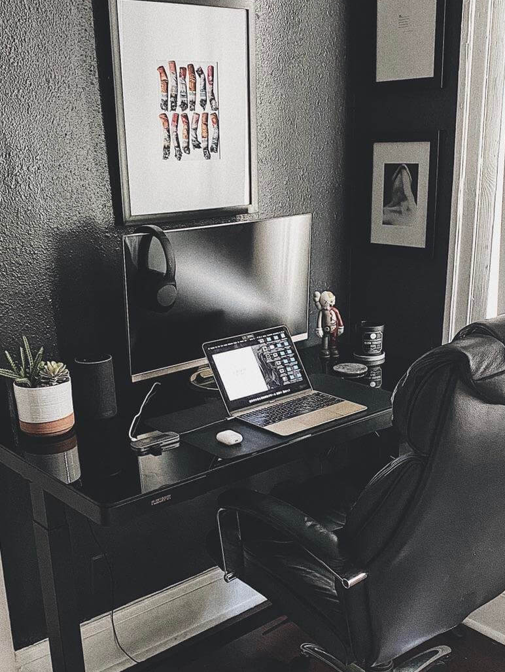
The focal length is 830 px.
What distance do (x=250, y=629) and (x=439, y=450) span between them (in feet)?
3.47

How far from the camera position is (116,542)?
7.39 ft

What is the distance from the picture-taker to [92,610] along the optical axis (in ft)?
7.35

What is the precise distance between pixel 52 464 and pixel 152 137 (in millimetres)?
887

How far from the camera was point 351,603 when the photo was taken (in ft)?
5.29

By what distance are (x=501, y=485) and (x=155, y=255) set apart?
0.97 metres

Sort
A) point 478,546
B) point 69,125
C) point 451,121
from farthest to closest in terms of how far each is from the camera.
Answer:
point 451,121 → point 69,125 → point 478,546

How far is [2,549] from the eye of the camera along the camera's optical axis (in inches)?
81.5

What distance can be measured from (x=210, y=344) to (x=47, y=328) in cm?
40

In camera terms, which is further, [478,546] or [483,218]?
[483,218]

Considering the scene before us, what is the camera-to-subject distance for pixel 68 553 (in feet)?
6.17

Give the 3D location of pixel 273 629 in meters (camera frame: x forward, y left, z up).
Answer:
(2.39, -0.06, -0.87)

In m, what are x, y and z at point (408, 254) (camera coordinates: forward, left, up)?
(2.56, -0.48, 0.25)

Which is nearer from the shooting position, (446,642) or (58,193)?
(58,193)

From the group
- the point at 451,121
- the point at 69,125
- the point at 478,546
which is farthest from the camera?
the point at 451,121

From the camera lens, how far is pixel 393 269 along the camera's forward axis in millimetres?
2620

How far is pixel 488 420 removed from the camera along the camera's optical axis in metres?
1.42

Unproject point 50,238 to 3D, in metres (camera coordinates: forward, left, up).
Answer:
(2.03, 0.48, 0.23)

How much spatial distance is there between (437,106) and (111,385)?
1.23 meters

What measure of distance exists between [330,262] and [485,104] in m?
0.67

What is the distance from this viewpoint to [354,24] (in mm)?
2620

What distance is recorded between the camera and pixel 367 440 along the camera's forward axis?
102 inches
